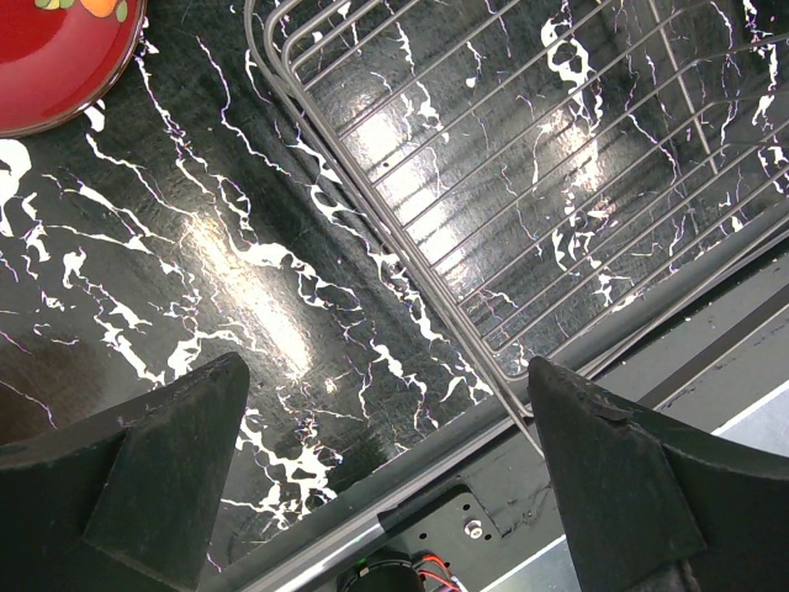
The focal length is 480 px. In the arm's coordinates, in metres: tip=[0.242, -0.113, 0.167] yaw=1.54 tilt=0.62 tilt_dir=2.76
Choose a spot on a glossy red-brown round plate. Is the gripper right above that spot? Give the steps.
Glossy red-brown round plate: pixel (64, 48)
Where the gripper would land: (331, 259)
Offset right in the picture: about -0.121 m
Offset up in the picture: about 0.107 m
Picture right, in the arm's axes = (cos(yaw), sin(yaw)) = (cos(1.54), sin(1.54)) = (0.031, 1.000)
Picture up, in the arm's axes = (-sin(yaw), cos(yaw)) = (-1.000, 0.031)
Move = offset right * picture right + offset up * picture up = -0.121 * (0.031, 1.000) + 0.107 * (-1.000, 0.031) = (-0.111, -0.118) m
Goal = tip + move = (0.242, -0.113) + (-0.111, -0.118) = (0.131, -0.231) m
Length of the move = sqrt((-0.111)^2 + (-0.118)^2) = 0.162 m
Lined up (within 0.02 m)? 0.162 >= 0.02, so no
